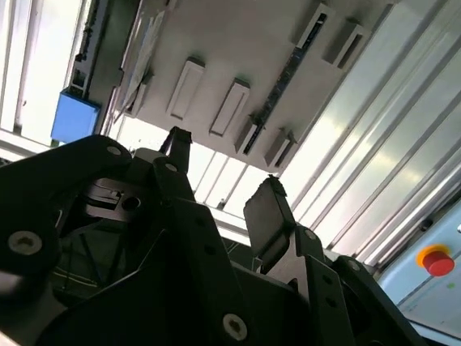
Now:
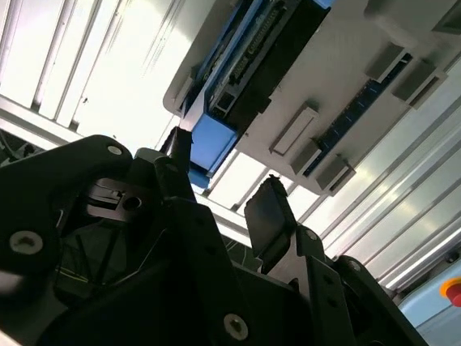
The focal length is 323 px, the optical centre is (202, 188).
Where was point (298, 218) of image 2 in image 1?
hidden
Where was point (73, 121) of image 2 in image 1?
[16, 124]
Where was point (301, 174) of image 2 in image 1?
[242, 152]
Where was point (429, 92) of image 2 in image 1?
[356, 52]
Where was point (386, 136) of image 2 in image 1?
[329, 104]
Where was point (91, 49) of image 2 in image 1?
[17, 51]
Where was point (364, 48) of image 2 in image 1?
[283, 14]
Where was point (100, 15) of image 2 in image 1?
[18, 17]
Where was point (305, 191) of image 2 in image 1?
[258, 171]
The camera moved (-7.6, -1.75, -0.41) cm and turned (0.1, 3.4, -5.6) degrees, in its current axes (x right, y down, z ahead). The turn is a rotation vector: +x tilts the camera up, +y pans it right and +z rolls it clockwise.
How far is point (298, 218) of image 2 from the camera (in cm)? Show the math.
Same point in image 1: hidden, so can't triangulate
Estimated depth: about 39.0 cm
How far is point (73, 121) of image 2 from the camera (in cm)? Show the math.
Same point in image 1: (16, 124)
Lens distortion: small
Corrected for the turn = (16, 124) rotated by (-0.1, -3.4, 5.6) degrees = (-3, 103)
Parallax in x = -3 - 73 = -76 px
Pixels from centre = -3 - 202 = -205 px
Depth = (focal length * move right - pixels from centre * move ahead) / parallax = (323 * (-7.6) - (-205) * (-0.41)) / (-76) = (-2454.8 - 84.05) / (-76) = -2538.85 / (-76) = 33.4 cm
